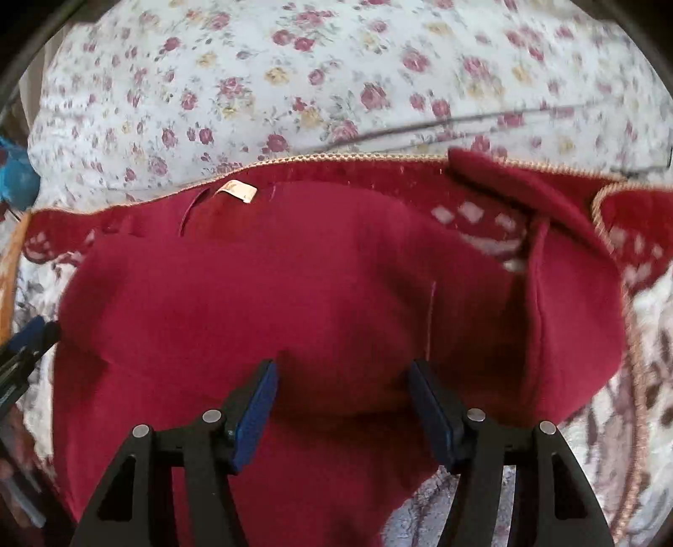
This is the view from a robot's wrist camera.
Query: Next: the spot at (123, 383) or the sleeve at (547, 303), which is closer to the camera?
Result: Of the spot at (123, 383) and the sleeve at (547, 303), nearest the camera position is the sleeve at (547, 303).
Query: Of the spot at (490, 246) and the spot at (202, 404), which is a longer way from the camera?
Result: Between the spot at (490, 246) and the spot at (202, 404), the more distant from the lens is the spot at (490, 246).
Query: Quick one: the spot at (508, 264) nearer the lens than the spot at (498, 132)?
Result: yes
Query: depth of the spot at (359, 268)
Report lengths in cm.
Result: The depth of the spot at (359, 268) is 15.4cm.
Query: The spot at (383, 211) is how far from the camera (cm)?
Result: The spot at (383, 211) sits 17.3cm from the camera.
